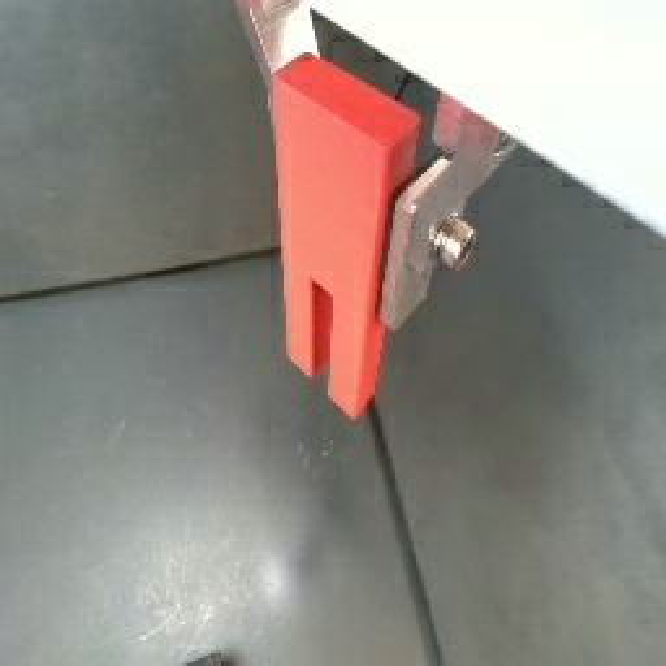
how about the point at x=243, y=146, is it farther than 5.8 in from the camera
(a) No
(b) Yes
(b) Yes
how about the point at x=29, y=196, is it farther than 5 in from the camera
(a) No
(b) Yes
(b) Yes
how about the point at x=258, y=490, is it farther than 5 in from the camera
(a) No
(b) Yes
(b) Yes
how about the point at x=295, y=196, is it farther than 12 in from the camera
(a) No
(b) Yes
(a) No
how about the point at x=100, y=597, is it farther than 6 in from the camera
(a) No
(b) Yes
(b) Yes
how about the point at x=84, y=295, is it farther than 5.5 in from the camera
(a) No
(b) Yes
(b) Yes
